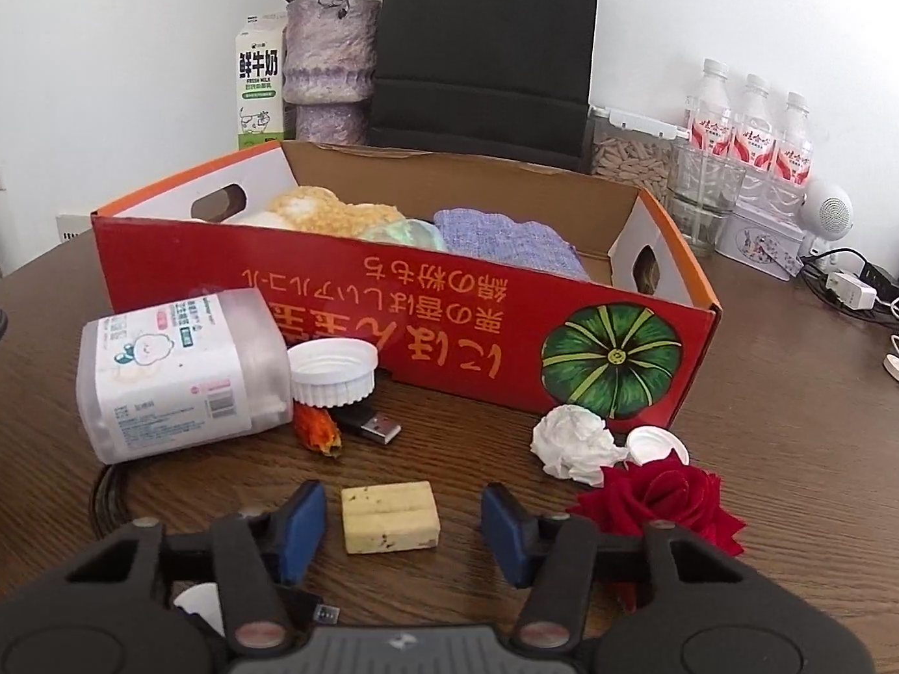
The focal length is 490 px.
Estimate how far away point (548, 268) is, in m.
0.254
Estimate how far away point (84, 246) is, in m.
0.389
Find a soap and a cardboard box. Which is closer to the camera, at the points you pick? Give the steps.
Soap: at (387, 517), depth ≈ 15.4 cm
Cardboard box: at (618, 344), depth ≈ 18.0 cm
Comparison: 15.4 < 18.0
Closer: soap
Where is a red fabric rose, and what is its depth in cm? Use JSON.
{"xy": [672, 491], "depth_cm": 13.6}
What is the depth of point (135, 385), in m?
0.153
